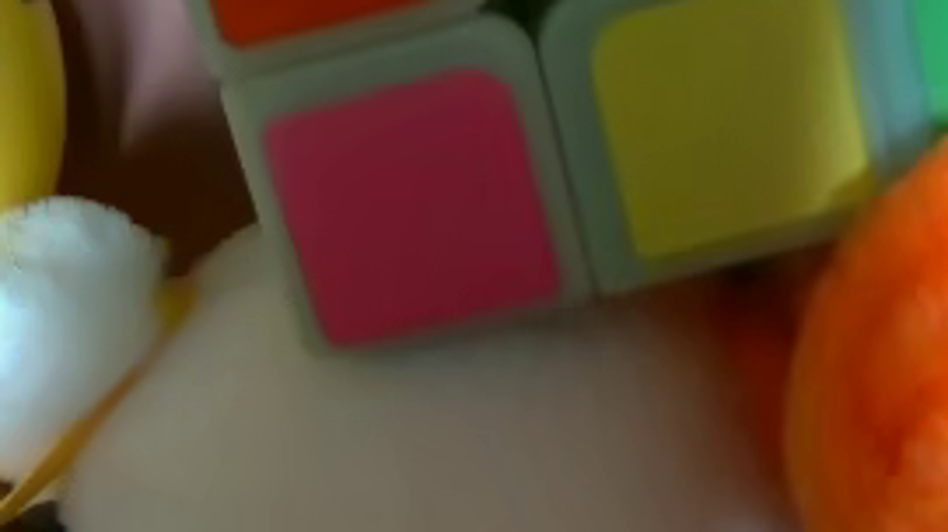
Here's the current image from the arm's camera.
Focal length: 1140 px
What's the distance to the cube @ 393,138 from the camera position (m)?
0.065 m.
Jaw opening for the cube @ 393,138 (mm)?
18 mm.
